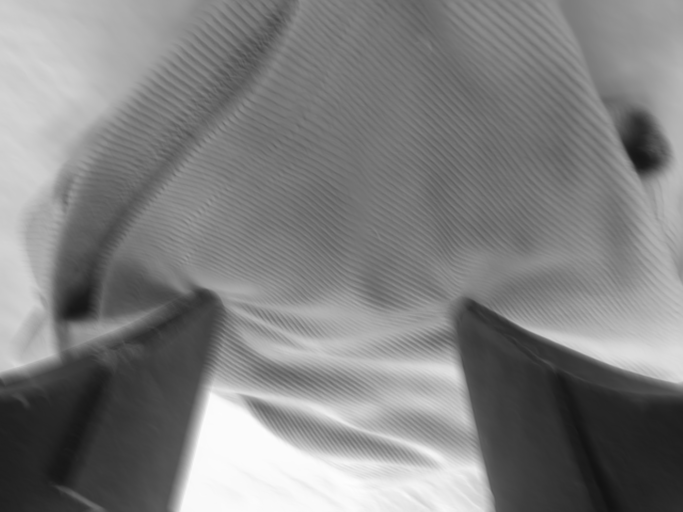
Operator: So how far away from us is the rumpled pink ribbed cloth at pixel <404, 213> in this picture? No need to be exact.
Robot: About 118 mm from the camera.
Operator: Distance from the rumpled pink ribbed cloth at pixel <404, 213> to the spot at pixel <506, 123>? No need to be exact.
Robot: That's roughly 34 mm.
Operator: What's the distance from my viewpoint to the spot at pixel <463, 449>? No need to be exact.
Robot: It's roughly 173 mm from the lens.
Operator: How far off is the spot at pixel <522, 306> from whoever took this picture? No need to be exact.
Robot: Its depth is about 129 mm.
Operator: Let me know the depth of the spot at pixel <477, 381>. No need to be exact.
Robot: I'd estimate 124 mm.
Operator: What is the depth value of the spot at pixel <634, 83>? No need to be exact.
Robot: About 107 mm from the camera.
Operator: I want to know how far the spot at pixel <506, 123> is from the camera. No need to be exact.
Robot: It's roughly 103 mm from the lens.
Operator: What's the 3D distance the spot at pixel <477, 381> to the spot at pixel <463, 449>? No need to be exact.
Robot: About 67 mm.
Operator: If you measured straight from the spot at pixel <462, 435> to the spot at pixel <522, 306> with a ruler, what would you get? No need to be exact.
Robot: The distance is about 72 mm.
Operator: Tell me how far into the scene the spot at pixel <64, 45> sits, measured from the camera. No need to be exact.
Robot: The camera is 113 mm from the spot at pixel <64, 45>.
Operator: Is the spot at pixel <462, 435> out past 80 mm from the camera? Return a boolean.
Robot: True
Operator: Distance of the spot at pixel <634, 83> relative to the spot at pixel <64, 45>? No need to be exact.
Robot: ~152 mm
